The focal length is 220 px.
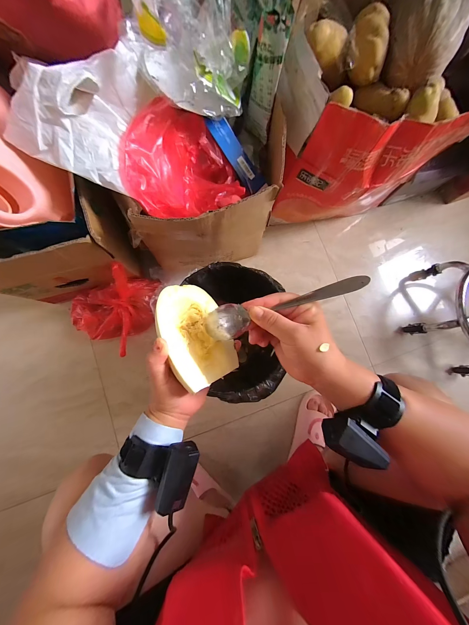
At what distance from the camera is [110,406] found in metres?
0.635

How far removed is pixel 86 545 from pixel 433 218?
128.4cm

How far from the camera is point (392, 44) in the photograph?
44.5cm

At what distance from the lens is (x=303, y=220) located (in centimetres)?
70.1

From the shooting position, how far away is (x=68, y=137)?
35.4cm

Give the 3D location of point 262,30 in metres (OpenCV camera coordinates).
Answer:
(0.048, -0.483, 0.378)

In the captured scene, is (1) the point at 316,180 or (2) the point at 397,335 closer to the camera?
(1) the point at 316,180

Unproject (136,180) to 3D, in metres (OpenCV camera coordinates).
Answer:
(-0.178, -0.240, 0.399)

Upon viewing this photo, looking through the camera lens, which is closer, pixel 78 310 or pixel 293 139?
pixel 293 139

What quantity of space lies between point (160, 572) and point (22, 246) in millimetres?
613

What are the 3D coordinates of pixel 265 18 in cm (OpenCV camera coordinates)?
(5.1, -48.6, 36.5)

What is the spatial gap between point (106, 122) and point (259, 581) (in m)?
0.641

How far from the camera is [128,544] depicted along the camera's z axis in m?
0.242

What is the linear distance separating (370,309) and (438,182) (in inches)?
19.69

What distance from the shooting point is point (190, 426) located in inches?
24.86

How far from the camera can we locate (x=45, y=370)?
710 mm

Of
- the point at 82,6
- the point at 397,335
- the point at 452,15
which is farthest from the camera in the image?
the point at 397,335

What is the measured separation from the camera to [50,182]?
406 millimetres

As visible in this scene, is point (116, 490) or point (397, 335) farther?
point (397, 335)

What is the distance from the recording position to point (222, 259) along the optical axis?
24.86 inches

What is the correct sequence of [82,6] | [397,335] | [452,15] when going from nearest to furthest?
[82,6] → [452,15] → [397,335]

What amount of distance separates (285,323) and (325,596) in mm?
231
